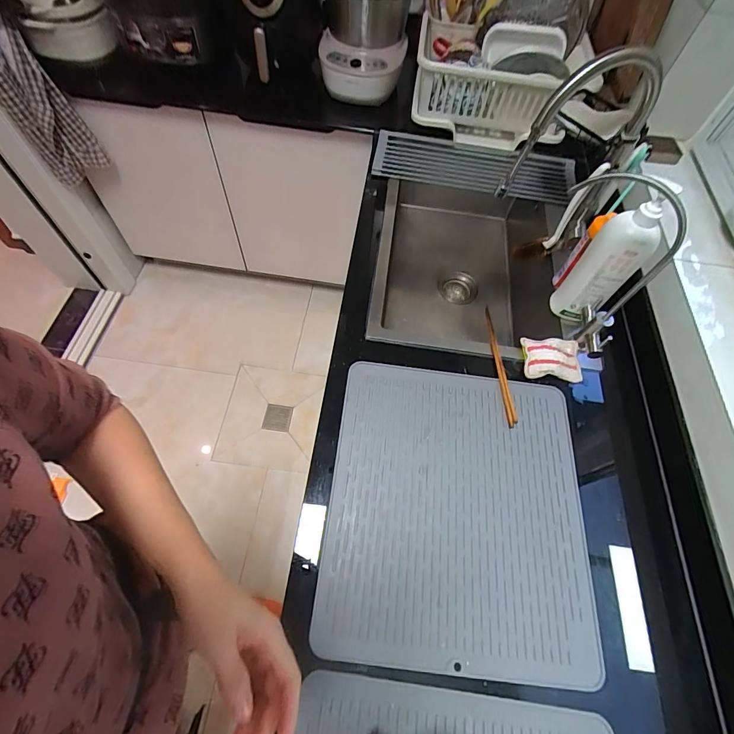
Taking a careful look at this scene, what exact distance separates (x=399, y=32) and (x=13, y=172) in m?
1.246

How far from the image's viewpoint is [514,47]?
839mm

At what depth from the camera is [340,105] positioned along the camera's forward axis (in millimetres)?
1154

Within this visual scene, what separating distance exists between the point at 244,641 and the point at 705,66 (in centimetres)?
121.5

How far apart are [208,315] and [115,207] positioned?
0.515m

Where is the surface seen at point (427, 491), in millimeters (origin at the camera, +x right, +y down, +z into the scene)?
(94, 195, 617)

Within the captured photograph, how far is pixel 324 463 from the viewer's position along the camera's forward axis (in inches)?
24.58

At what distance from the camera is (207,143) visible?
4.157ft

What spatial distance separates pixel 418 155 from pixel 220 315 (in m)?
1.013

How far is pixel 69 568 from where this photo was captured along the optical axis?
0.243 metres

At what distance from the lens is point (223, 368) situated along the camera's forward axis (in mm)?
1548

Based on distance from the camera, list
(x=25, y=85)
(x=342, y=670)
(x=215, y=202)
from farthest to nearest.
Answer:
1. (x=215, y=202)
2. (x=25, y=85)
3. (x=342, y=670)

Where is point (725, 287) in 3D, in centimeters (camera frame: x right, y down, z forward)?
(63.1, -14.0, 69.3)

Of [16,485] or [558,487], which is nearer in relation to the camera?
[16,485]

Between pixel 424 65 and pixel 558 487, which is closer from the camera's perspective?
pixel 558 487

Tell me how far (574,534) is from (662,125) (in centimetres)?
92.9

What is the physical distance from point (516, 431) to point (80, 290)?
5.876 feet

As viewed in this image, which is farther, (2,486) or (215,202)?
(215,202)

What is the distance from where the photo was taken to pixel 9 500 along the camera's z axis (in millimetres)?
228

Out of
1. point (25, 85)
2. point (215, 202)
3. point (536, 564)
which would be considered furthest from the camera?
point (215, 202)

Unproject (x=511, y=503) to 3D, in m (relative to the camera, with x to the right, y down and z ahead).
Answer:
(0.225, 0.212, 0.613)

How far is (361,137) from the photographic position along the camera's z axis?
1050 mm

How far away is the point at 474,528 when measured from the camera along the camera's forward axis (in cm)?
59.2
